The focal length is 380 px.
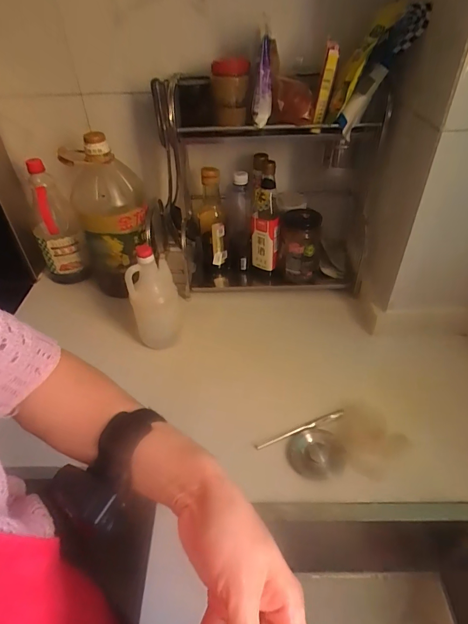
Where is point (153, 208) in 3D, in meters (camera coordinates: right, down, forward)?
(-0.189, -0.244, 0.893)

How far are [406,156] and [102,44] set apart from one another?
631 mm

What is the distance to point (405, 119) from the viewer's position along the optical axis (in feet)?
2.205

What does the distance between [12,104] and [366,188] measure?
0.758m

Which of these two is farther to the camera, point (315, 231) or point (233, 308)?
point (233, 308)

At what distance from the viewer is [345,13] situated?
1.751 ft

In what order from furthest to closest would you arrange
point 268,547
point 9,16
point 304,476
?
point 9,16
point 304,476
point 268,547

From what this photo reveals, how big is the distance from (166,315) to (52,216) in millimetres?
366

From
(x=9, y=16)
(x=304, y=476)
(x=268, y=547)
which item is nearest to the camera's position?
(x=268, y=547)

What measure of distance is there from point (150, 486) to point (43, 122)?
2.577 ft

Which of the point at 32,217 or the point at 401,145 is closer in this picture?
the point at 401,145

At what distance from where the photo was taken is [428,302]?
2.475ft

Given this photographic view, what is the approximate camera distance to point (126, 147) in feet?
2.627

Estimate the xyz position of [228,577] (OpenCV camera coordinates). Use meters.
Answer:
(-0.003, 0.168, 0.239)

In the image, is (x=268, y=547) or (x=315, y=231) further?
(x=315, y=231)

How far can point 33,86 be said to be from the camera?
757mm

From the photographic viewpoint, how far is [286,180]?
0.882 m

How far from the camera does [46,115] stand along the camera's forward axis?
0.772 metres

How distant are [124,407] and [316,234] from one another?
599 millimetres

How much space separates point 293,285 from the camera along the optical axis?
881mm

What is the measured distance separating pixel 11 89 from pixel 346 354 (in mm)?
878

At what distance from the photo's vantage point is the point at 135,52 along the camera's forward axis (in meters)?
0.759

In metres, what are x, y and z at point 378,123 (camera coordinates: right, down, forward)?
(0.257, -0.337, 0.675)
